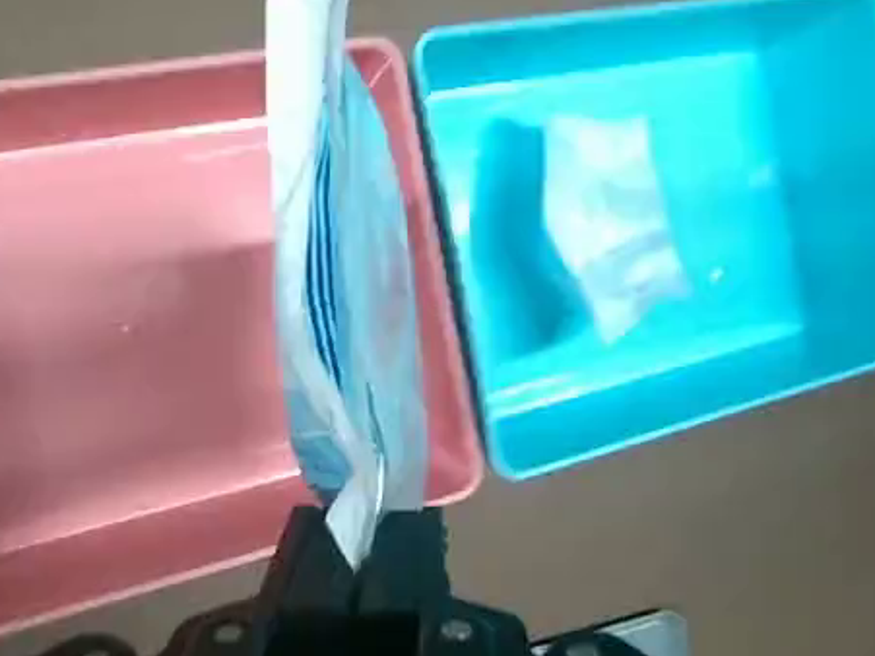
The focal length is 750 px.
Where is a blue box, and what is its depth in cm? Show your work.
Location: (680, 402)
Opposite edges: (644, 6), (717, 418)
Size in the image = sqrt((717 - 644)**2 + (418 - 6)**2) = 418 px
Actual size ~ 24.1 cm
Depth = focal length * actual size / size in the image = 750 * 24.1 / 418 = 43.2 cm
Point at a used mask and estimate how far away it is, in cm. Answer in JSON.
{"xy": [602, 218], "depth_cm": 49.2}
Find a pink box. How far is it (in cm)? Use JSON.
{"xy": [41, 94], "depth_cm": 33.6}
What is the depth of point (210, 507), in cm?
43.6
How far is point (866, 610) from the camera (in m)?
0.602
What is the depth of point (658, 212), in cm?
50.6
